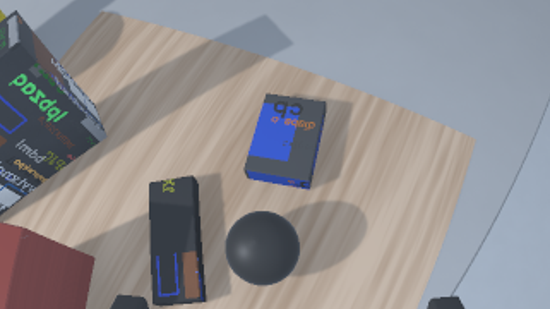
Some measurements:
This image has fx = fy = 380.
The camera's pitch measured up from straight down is 27 degrees.
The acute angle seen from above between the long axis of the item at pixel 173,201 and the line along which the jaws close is 82 degrees.
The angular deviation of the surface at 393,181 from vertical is 90 degrees.
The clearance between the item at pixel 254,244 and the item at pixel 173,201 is 0.02 m.
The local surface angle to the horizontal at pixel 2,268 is 1 degree.
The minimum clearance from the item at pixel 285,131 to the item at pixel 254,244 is 0.03 m.
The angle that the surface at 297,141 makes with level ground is 0 degrees.
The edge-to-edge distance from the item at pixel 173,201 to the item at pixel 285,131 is 0.03 m.
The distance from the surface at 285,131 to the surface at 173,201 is 0.09 m.
